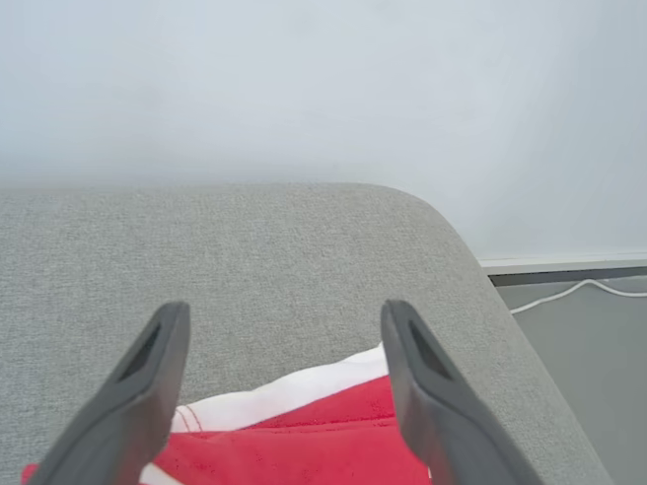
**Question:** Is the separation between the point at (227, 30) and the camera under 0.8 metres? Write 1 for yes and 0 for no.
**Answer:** 1

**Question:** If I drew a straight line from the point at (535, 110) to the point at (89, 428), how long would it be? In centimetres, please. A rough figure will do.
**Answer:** Around 60 centimetres

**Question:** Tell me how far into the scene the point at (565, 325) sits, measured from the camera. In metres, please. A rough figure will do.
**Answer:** Around 0.79 metres

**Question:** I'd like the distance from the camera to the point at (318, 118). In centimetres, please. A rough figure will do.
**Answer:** Around 50 centimetres

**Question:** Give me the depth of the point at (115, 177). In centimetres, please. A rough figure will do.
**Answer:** Around 49 centimetres

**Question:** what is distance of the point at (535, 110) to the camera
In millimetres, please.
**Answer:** Around 572 millimetres

